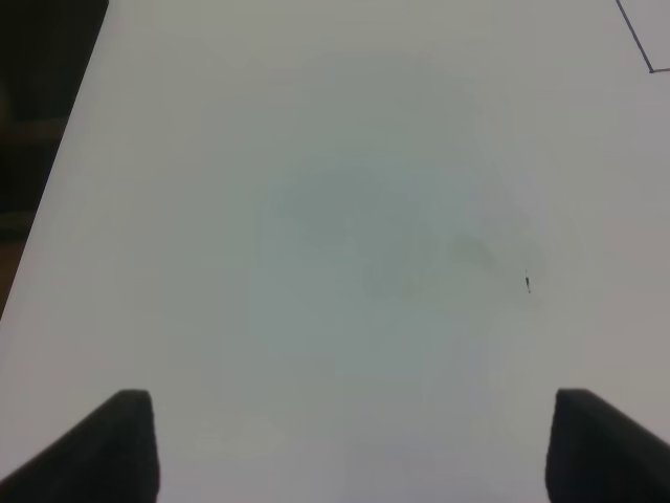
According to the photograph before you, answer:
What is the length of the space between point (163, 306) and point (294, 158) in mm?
144

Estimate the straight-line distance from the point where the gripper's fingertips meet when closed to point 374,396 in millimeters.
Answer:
247

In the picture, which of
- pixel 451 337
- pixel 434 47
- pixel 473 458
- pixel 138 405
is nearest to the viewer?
pixel 138 405

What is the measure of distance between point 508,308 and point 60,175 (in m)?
0.338

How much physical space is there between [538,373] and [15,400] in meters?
0.309

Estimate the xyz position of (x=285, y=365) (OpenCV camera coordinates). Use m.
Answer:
(-0.033, 0.066, 0.380)

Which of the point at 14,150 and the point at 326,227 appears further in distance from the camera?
the point at 14,150

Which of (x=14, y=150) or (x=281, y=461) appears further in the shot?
(x=14, y=150)

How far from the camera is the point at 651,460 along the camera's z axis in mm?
98

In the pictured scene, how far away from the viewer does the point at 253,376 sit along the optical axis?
37.8 centimetres

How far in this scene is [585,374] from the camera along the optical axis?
0.361 m

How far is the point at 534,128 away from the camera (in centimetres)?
46.3

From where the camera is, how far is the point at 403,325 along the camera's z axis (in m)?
0.387

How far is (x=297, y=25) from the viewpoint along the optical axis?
550mm

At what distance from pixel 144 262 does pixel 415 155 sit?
20.3cm

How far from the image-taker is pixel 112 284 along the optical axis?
1.387 ft

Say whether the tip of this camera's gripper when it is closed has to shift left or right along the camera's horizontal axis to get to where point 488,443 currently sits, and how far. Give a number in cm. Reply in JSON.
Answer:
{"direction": "right", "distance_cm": 7.6}

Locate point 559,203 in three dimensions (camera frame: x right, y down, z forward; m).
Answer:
(0.146, -0.034, 0.426)

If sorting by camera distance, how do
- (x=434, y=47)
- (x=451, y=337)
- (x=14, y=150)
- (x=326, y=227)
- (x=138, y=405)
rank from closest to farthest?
1. (x=138, y=405)
2. (x=451, y=337)
3. (x=326, y=227)
4. (x=434, y=47)
5. (x=14, y=150)

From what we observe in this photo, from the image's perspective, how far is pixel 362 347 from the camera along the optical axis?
382 millimetres

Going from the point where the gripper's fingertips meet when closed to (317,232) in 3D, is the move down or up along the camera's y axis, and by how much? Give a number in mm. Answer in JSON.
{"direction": "up", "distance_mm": 46}

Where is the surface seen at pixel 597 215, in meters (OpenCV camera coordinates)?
(0.168, -0.026, 0.418)

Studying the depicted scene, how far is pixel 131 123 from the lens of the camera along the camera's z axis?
50.4 centimetres

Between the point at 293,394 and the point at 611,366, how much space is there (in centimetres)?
18.2

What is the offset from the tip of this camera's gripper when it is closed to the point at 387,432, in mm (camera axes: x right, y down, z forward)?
(23, 68, 230)

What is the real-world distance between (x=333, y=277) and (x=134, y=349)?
13.1 centimetres

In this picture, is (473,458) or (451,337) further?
(451,337)
